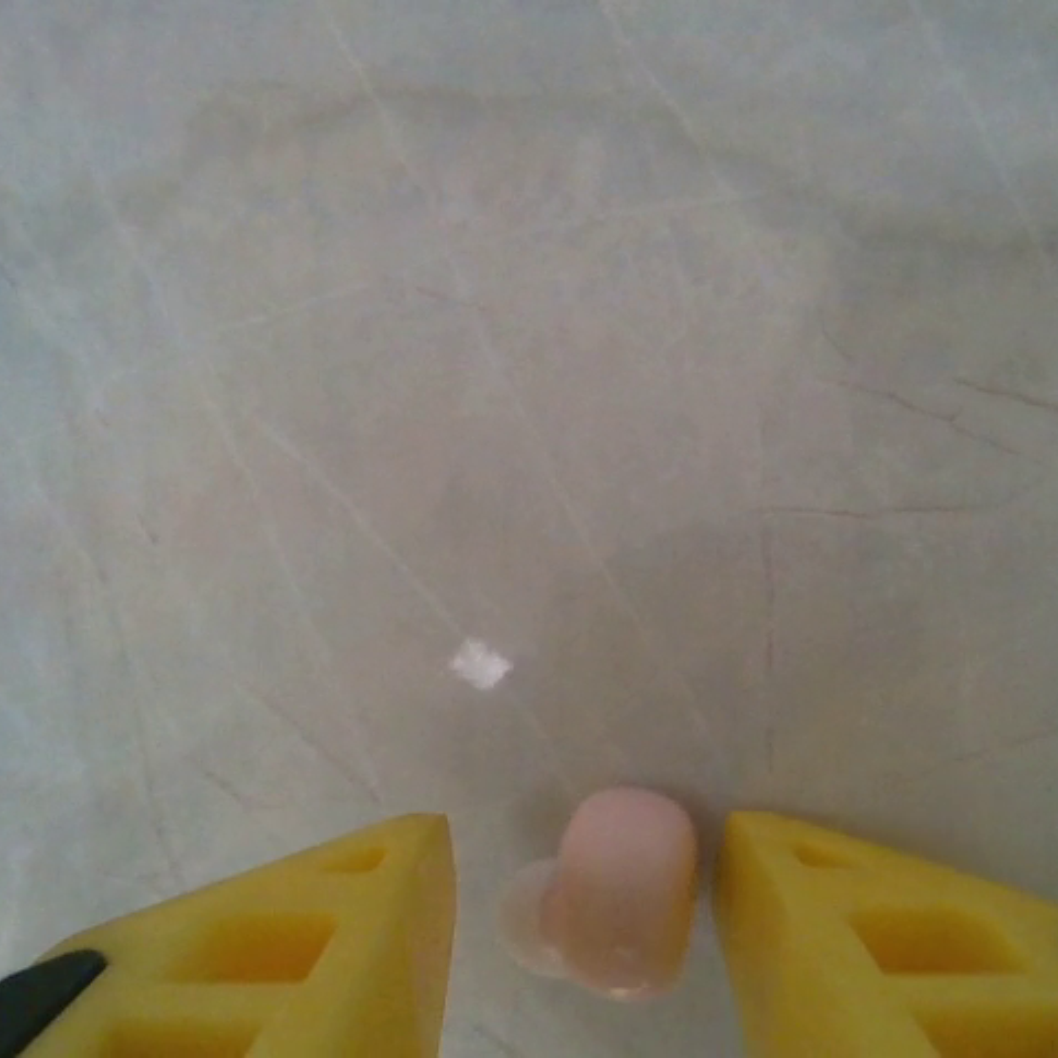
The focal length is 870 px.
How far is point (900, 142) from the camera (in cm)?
7.2
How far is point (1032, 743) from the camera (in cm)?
7.8
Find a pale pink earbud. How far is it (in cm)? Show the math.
Location: (596, 915)
Edge pixels: (576, 981), (640, 790)
Span in pixels = √((640 − 576)² + (981 − 790)²) = 201 px
True span ≈ 2.1 cm
Depth = focal length × true span / span in pixels = 870 × 2.1 / 201 = 9.1 cm
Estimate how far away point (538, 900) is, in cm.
9.8
